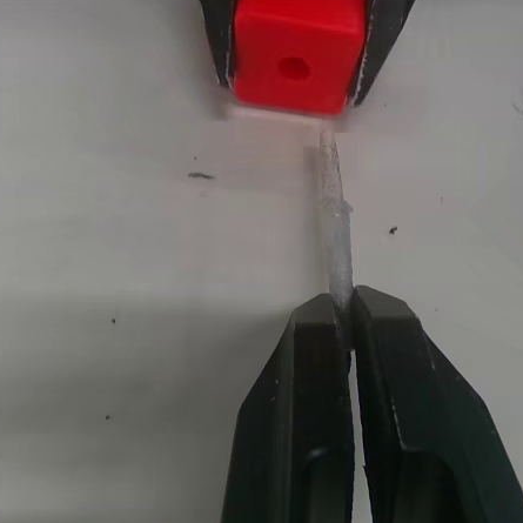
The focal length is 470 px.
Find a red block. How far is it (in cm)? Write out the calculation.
Location: (293, 47)
Edge pixels: (235, 48), (361, 48)
Size in the image = 361 - 235 = 126 px
Real size ≈ 2.8 cm
Depth = focal length × real size / size in the image = 470 × 2.8 / 126 = 10.4 cm
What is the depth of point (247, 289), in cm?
10.8
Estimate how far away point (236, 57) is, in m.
0.106
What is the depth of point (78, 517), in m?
0.090
